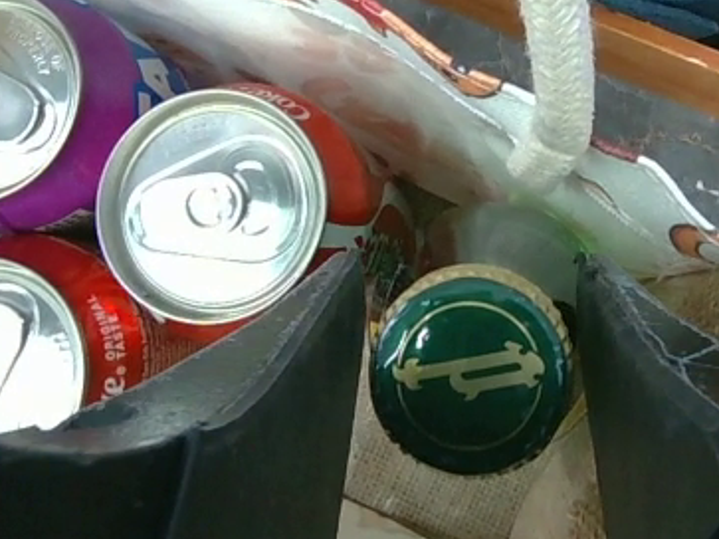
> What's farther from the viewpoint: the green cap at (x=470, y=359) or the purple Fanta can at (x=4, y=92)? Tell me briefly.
The purple Fanta can, it's more distant.
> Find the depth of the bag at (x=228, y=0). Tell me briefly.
Estimated at 17.8 cm.
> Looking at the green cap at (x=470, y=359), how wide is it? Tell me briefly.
I'd estimate 2.6 cm.
